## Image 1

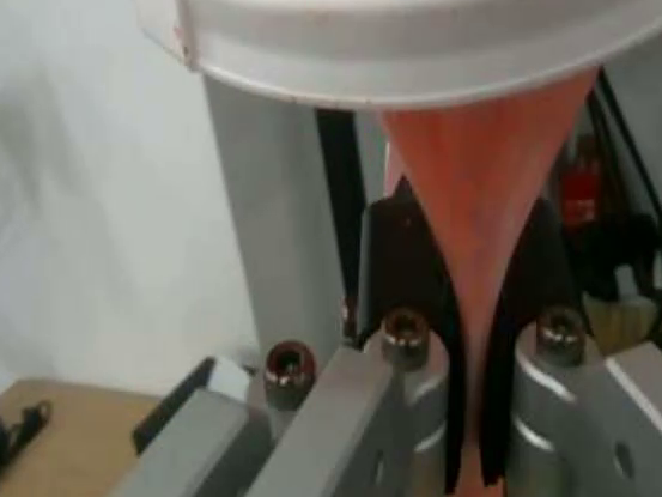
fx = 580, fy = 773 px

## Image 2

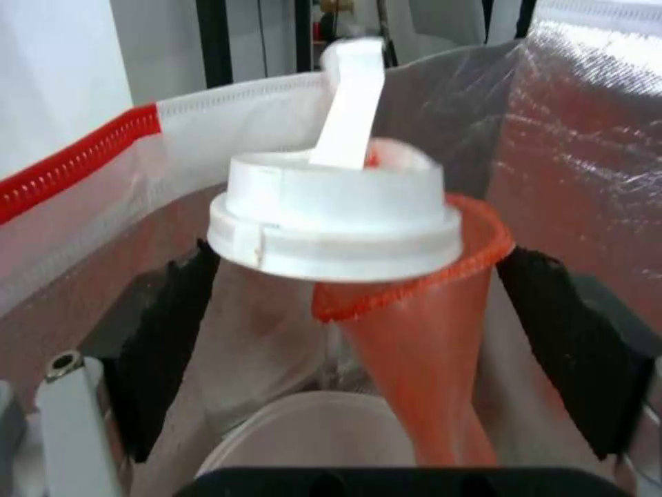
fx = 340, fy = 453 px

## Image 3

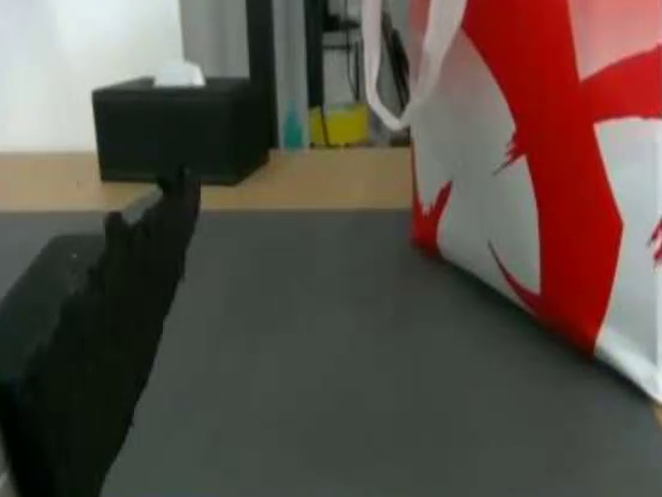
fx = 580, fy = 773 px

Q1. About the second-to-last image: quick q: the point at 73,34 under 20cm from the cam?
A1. No.

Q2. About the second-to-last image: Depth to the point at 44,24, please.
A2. Approx. 56.5cm.

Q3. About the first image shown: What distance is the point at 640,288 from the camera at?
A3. Approx. 198.7cm.

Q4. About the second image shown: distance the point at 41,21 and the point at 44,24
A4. Approx. 0.4cm.

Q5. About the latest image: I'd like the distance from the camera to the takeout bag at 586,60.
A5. Approx. 32.0cm.

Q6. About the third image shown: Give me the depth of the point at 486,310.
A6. Approx. 45.5cm.

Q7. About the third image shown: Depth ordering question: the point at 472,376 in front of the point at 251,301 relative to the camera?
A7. Yes.

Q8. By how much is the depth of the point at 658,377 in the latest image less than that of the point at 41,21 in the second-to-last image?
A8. 22.8cm.

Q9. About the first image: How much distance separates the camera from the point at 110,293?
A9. Approx. 90.0cm.

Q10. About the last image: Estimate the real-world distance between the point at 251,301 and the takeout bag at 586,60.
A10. Approx. 30.2cm.

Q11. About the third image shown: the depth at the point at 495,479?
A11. Approx. 31.4cm.

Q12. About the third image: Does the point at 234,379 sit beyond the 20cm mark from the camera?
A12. Yes.

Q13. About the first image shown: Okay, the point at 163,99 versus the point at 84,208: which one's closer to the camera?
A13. The point at 163,99.

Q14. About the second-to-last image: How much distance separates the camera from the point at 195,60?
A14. Approx. 70.1cm.

